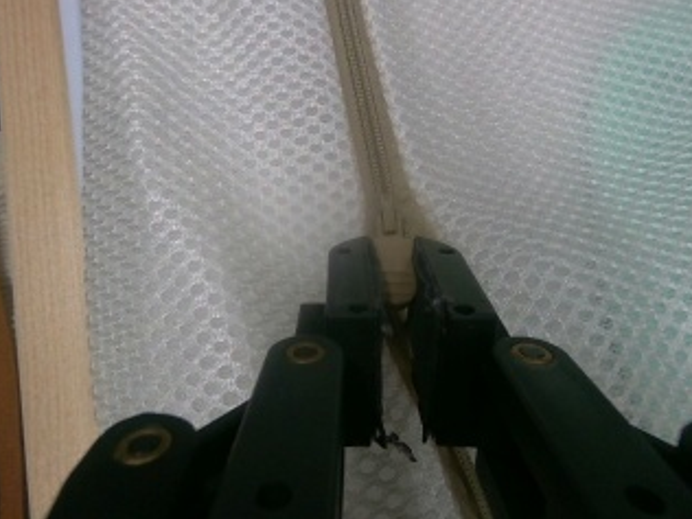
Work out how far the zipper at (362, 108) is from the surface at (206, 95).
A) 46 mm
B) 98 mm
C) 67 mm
A
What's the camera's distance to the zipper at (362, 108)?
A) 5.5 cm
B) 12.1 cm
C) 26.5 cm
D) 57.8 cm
B
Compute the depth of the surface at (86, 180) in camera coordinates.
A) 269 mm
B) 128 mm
B
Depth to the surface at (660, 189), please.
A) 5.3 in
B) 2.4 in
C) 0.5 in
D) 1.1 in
A
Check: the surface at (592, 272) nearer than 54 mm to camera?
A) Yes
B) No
B
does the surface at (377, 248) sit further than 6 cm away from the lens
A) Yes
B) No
A
